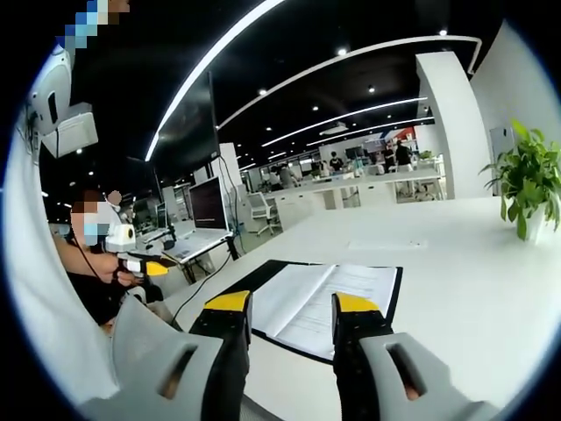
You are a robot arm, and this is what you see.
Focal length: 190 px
Measured in 3D, the distance from pixel [380, 75] to pixel [272, 229] is 4.16 meters.
In this image, the depth of pixel [294, 141] is roughly 5.63 meters.
The range from the camera to pixel [272, 229] is 3.79 meters.
The camera sees pixel [380, 75] at a depth of 2.79 meters.
The camera's distance to pixel [307, 221] comes out to 1.18 meters.
Measured from the camera, pixel [330, 64] is 2.47 meters away.
